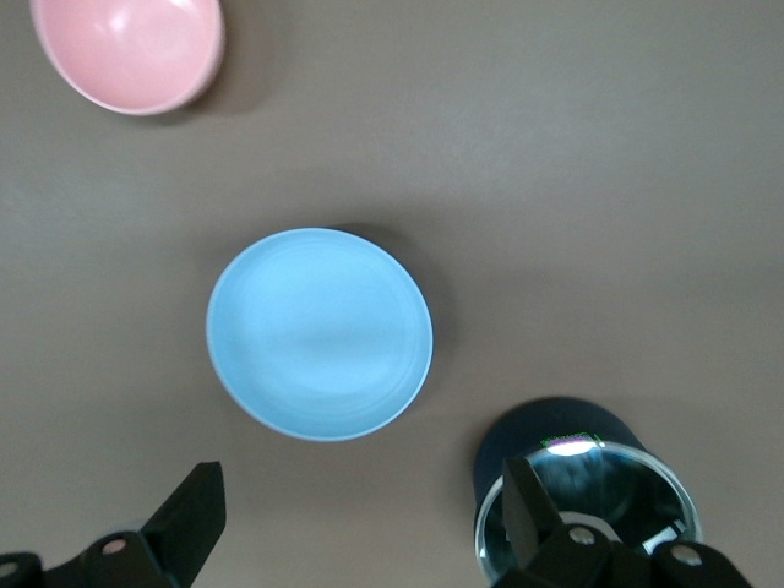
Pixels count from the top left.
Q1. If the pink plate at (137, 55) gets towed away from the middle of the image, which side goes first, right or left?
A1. Left.

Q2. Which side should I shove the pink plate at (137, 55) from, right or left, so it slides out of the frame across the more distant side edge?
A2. Left.

